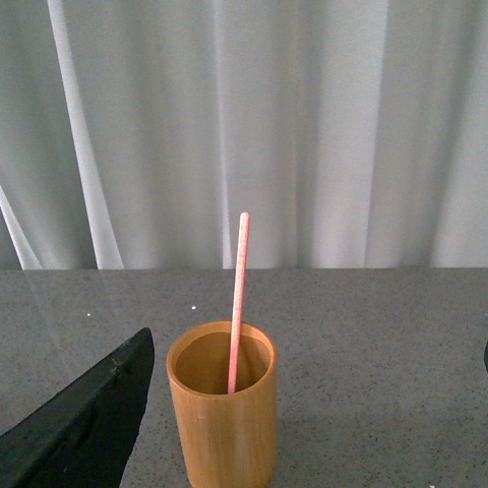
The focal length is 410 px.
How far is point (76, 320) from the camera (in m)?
0.544
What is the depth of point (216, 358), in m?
0.348
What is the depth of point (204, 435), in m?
0.291
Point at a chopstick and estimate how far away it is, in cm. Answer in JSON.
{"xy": [239, 295], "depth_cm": 32.7}
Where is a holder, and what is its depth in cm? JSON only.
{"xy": [222, 438], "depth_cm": 29.1}
